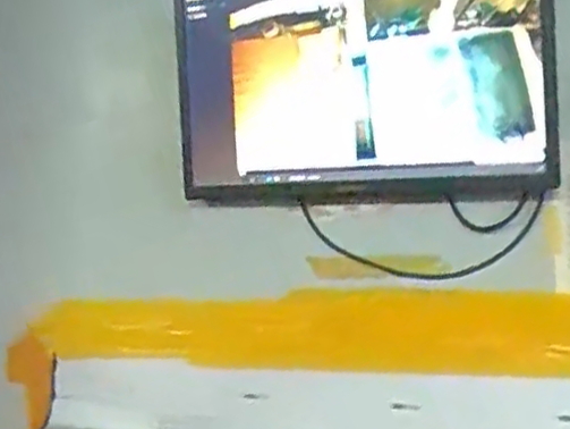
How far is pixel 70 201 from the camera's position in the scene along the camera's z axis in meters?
1.199

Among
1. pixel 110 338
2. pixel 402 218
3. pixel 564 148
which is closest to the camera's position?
pixel 564 148

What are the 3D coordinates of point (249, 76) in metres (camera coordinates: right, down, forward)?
(-0.048, -0.188, 1.059)

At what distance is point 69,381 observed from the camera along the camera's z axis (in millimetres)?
1203

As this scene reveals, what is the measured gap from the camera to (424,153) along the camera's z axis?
99.5 centimetres

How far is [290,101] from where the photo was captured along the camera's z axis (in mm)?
1052

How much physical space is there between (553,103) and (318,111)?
0.998ft

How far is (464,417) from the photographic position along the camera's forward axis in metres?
1.017

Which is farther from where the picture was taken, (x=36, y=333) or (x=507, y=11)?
(x=36, y=333)

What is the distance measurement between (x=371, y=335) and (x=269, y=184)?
0.248m

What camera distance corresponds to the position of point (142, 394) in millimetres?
1173

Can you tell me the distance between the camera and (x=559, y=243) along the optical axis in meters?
0.966

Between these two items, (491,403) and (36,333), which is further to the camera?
(36,333)

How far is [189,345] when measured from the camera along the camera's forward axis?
1.159 m

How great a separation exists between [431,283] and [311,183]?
20.8cm

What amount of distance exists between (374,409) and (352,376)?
0.052m

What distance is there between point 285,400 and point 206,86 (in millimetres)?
462

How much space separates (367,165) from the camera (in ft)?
3.349

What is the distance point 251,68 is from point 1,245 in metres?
0.505

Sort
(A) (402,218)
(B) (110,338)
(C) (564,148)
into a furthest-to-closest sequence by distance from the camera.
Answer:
(B) (110,338) > (A) (402,218) > (C) (564,148)

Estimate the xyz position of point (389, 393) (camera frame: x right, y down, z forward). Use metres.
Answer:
(0.140, 0.239, 1.055)

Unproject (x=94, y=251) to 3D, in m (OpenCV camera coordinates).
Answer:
(-0.301, 0.058, 1.247)

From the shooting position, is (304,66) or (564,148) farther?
(304,66)
